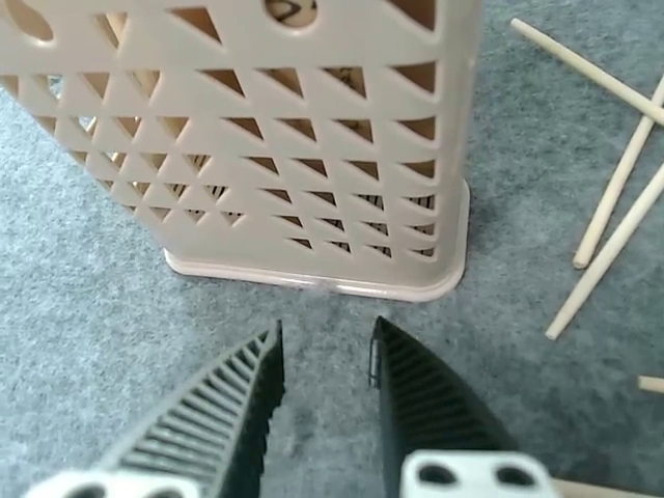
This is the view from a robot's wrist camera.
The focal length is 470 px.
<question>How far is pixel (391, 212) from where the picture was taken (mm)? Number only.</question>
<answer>150</answer>
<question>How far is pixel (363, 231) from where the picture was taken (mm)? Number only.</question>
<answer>164</answer>
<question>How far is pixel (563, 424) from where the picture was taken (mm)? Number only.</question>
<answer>162</answer>
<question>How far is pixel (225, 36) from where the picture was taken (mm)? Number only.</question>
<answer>105</answer>
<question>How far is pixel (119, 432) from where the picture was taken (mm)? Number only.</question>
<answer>193</answer>
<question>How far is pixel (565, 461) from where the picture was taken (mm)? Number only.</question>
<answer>156</answer>
